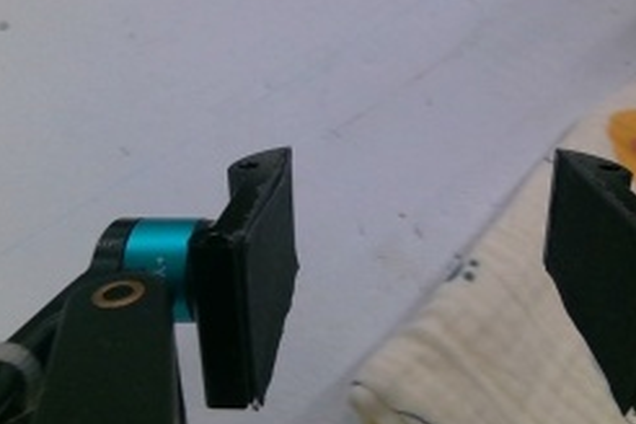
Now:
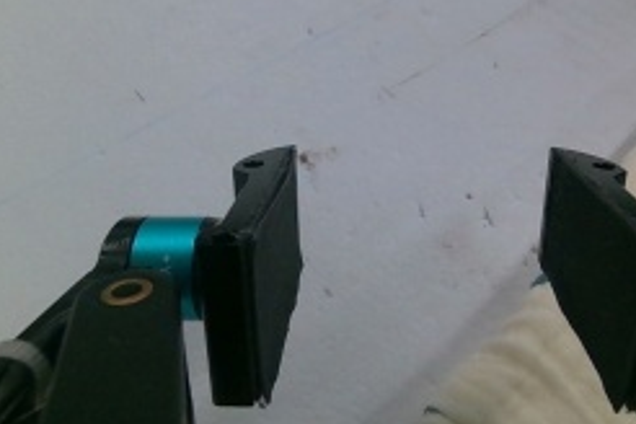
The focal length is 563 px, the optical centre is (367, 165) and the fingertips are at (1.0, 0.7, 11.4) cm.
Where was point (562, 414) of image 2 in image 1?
[459, 381]
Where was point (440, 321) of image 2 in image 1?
[376, 319]
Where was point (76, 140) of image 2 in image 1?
[74, 192]
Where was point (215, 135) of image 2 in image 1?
[188, 180]
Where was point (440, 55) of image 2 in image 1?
[380, 97]
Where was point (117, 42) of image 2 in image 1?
[105, 108]
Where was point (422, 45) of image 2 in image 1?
[365, 90]
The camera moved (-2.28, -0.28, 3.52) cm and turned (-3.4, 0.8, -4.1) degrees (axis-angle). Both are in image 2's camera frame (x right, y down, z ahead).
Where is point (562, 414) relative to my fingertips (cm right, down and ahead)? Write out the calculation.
Match in image 1: (459, 381)
Lens distortion: small
Without the rotation = (459, 381) rotated by (3.4, -0.8, 4.1) degrees = (435, 349)
Shift in x = 435 − 562 = -127 px
Pixels from centre = 435 − 367 = 68 px
Depth = (focal length × move right − pixels from centre × move ahead) ÷ shift = (563 × (-2.28) − 68 × 3.52) ÷ (-127) = (-1283.64 − 239.36) ÷ (-127) = -1523 ÷ (-127) = 12.0 cm
Right of the camera = (x − centre x) × depth ÷ focal length = (562 − 367) × 12.0 ÷ 563 = 4.2 cm
Down from the camera = (y − centre y) × depth ÷ focal length = (414 − 165) × 12.0 ÷ 563 = 5.3 cm
Offset = (right, down, depth) − fingertips = (4.2, 5.3, 12.0) − (1.0, 0.7, 11.4) = (3.2, 4.6, 0.6) cm
Would closing now pinch that exact spot? no
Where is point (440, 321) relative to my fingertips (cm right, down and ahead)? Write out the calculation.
Match in image 1: (376, 319)
Lens distortion: small
Without the rotation = (376, 319) rotated by (3.4, -0.8, 4.1) degrees = (358, 284)
Shift in x = 358 − 440 = -82 px
Pixels from centre = 358 − 367 = -9 px
Depth = (focal length × move right − pixels from centre × move ahead) ÷ shift = (563 × (-2.28) − (-9) × 3.52) ÷ (-82) = (-1283.64 − (-31.68)) ÷ (-82) = -1251.96 ÷ (-82) = 15.3 cm
Right of the camera = (x − centre x) × depth ÷ focal length = (440 − 367) × 15.3 ÷ 563 = 2.0 cm
Down from the camera = (y − centre y) × depth ÷ focal length = (321 − 165) × 15.3 ÷ 563 = 4.2 cm
Offset = (right, down, depth) − fingertips = (2.0, 4.2, 15.3) − (1.0, 0.7, 11.4) = (1.0, 3.5, 3.9) cm
Would closing now pinch that exact spot? no
